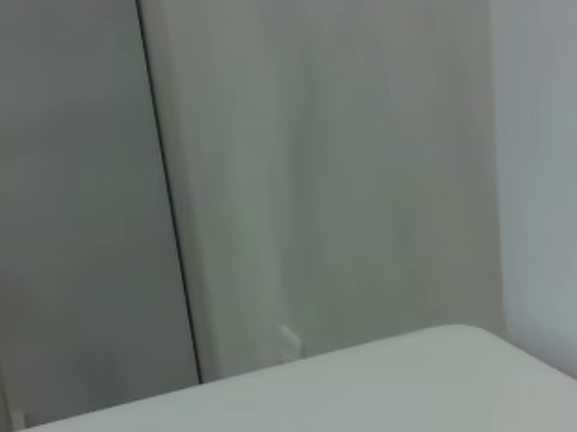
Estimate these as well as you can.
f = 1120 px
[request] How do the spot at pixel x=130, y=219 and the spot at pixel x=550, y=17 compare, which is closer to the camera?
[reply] The nearer one is the spot at pixel x=550, y=17.
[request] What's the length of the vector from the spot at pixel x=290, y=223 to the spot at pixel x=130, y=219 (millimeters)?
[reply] 669 millimetres
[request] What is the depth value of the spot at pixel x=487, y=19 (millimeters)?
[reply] Roughly 768 millimetres from the viewpoint.
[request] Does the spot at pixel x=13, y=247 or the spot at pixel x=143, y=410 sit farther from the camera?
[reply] I think the spot at pixel x=13, y=247.
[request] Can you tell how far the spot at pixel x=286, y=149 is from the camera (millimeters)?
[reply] Estimated at 1192 millimetres.
